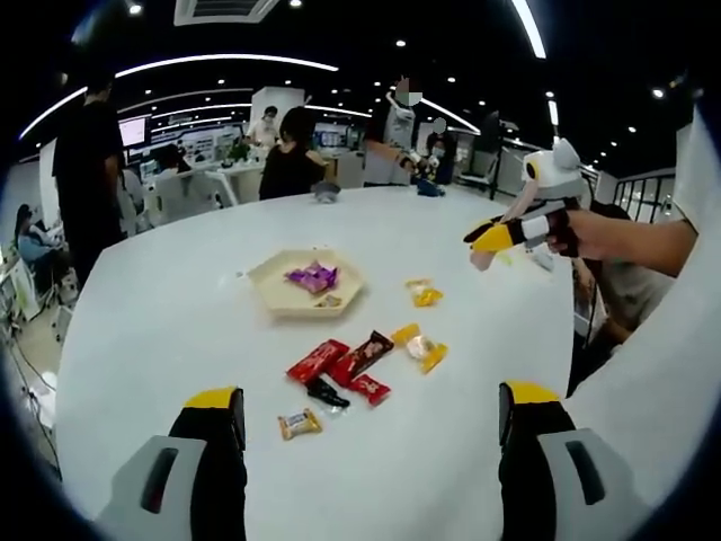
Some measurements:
<question>Which is more close to camera, the little tan candy at (299, 424) or the purple wrapped candy at (312, 276)?</question>
<answer>the little tan candy</answer>
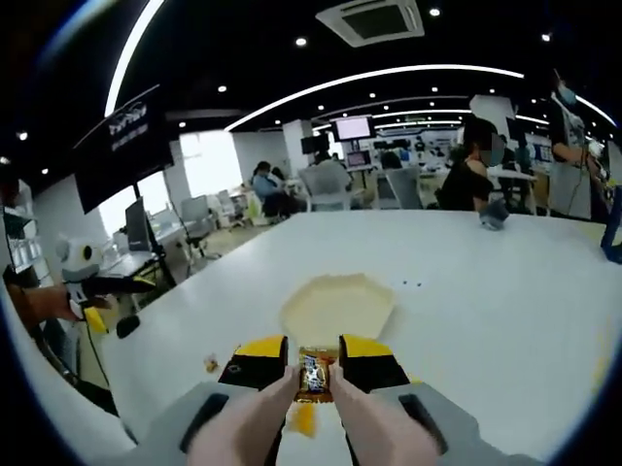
<question>Which is more close to camera, the container at (338, 306) or the orange-brown wrapped candy at (314, 374)?</question>
<answer>the orange-brown wrapped candy</answer>
